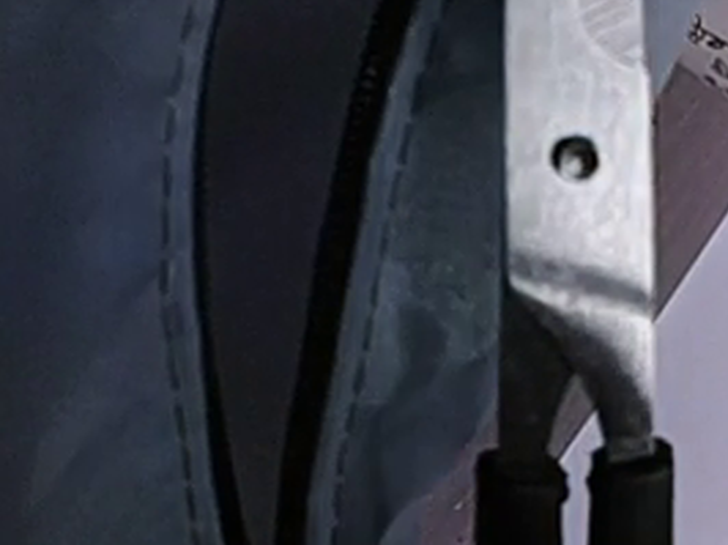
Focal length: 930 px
**Is the point at (x=619, y=45) more in the foreground than the point at (x=110, y=53)?**
Yes.

**Is the point at (x=663, y=141) more in the foreground than the point at (x=696, y=442)?**
Yes.

**Is the point at (x=165, y=108) more in the foreground than the point at (x=707, y=527)?**
Yes.

**Q: distance between the point at (x=165, y=108) and the point at (x=663, y=141)? Answer in inches. Digits only.**
10.8

**How much distance lies between the point at (x=696, y=442) and the point at (x=587, y=302), point to point? Answer in inches. Digits only.**
23.2

**Quick one: depth of the point at (x=587, y=302)? Answer in inches. Digits only.**
3.5

**The point at (x=707, y=527) from the point at (x=110, y=53), distance? Answer in inches. Digits only.**
23.5

